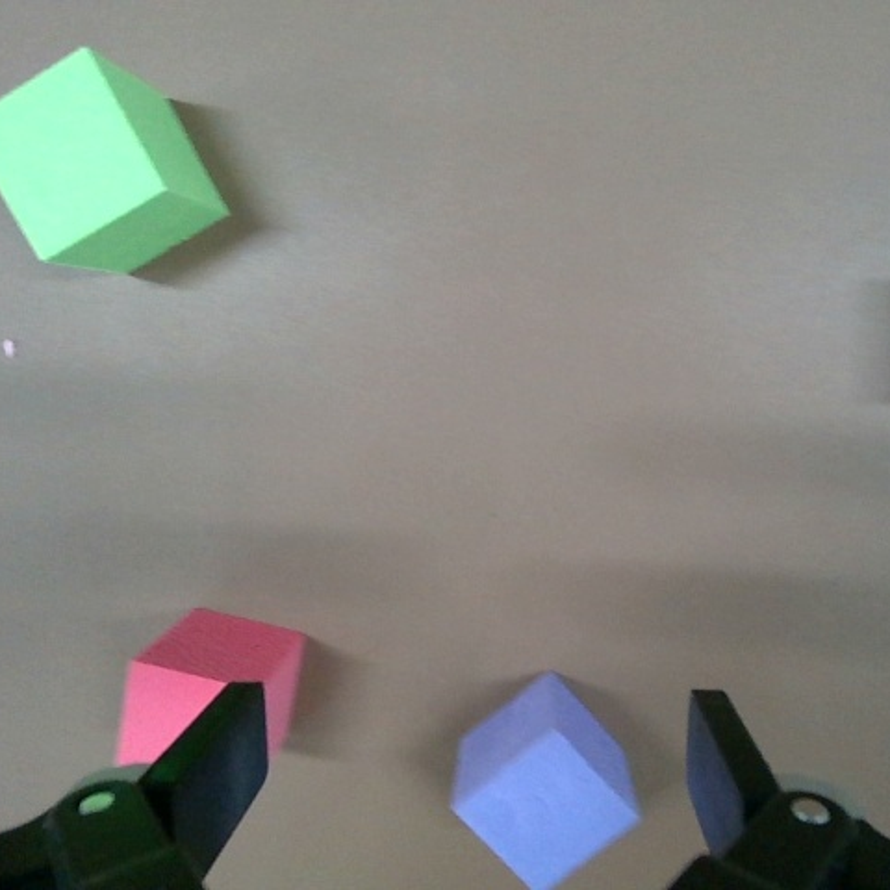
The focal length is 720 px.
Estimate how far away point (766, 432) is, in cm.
35.3
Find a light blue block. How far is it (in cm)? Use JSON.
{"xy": [544, 792], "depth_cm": 32.1}
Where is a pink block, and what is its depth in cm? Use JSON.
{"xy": [210, 649], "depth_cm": 34.2}
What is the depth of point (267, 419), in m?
0.357
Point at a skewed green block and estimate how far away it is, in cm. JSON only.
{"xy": [86, 152], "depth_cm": 28.1}
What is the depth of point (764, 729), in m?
0.378
